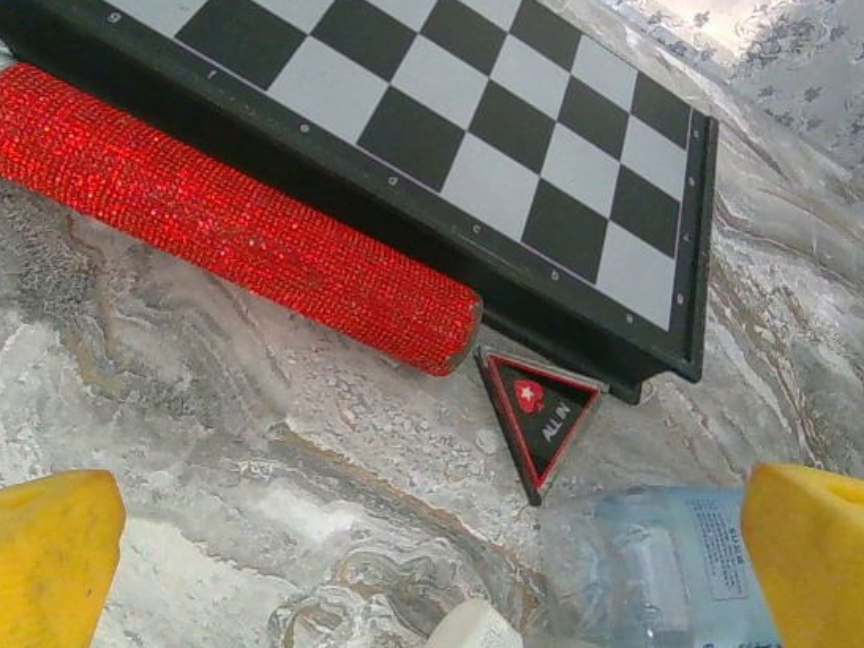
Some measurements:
Q1. 54 cm forward along the gripper axis — would that still leave it short of the chessboard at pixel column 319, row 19? Answer yes or no.
A1. No

Q2. Gripper vs the chessboard in the camera picture: move up or move down to point straight at it?
A2. Up

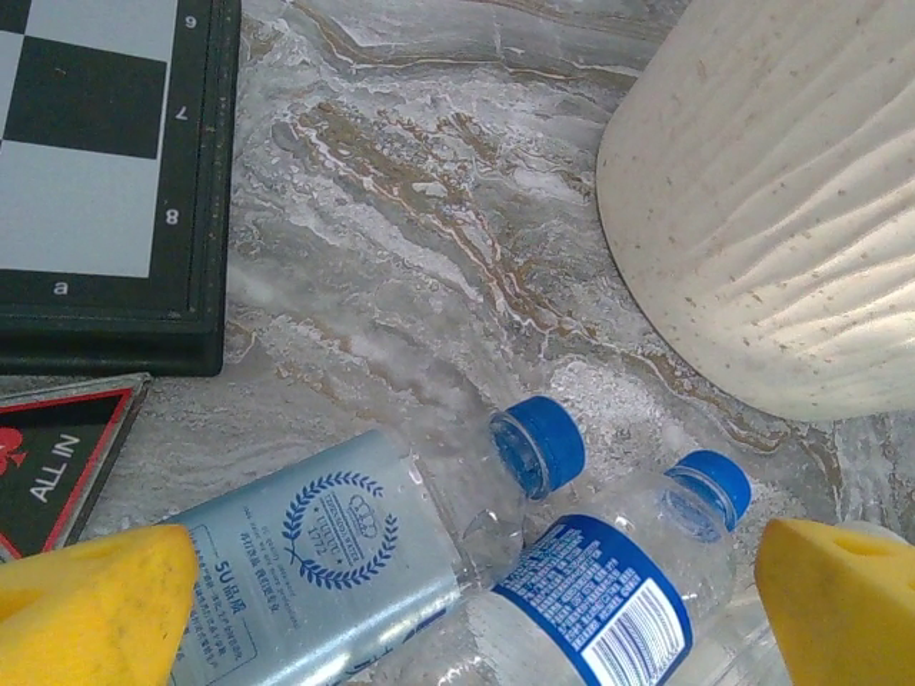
Q3. 5 cm forward along the gripper axis — would that still leave it short of the blue-labelled bottle at pixel column 348, row 549? Answer yes or no.
A3. No

Q4. Gripper vs the chessboard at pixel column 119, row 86 in the camera picture: move up or move down to point straight at it?
A4. Up

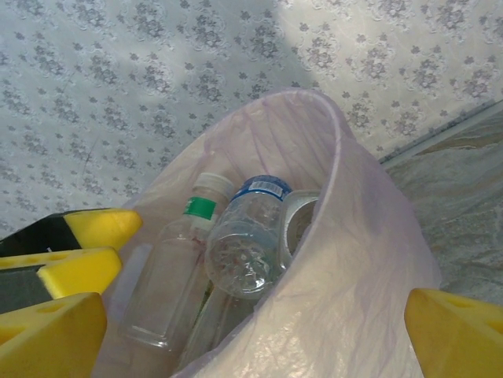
Q5. 4.4 cm forward along the gripper axis — would that still leave it short of the bottle at pixel column 241, row 251? Answer yes or no.
A5. Yes

